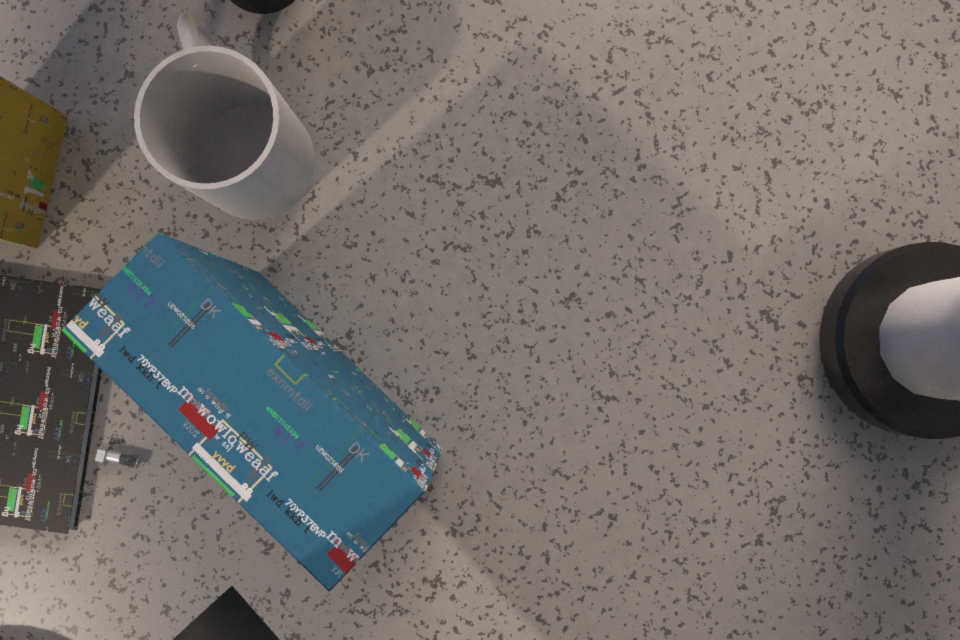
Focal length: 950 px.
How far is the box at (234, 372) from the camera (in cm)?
41.9
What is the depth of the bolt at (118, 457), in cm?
59.1
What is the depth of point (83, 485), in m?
0.610
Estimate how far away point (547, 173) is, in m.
0.619
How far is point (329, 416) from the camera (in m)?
0.417
